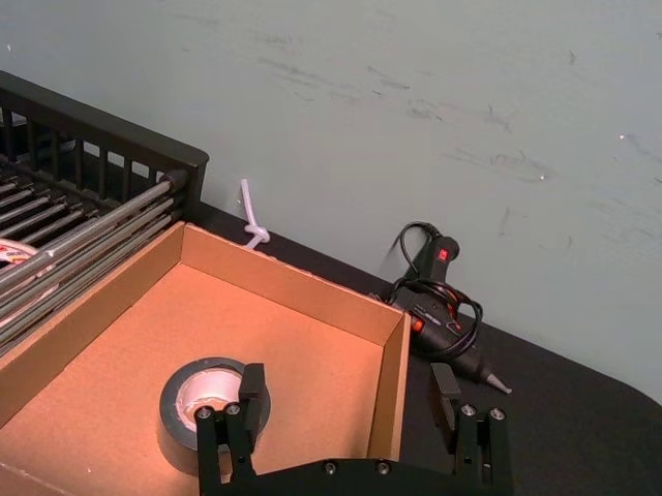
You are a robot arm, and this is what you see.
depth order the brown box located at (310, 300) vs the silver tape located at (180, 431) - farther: the brown box
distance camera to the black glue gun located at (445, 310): 13.4 inches
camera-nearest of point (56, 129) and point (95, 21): point (56, 129)
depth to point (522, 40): 12.0 inches
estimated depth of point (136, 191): 13.6 inches
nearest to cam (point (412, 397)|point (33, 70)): point (412, 397)
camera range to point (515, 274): 15.5 inches
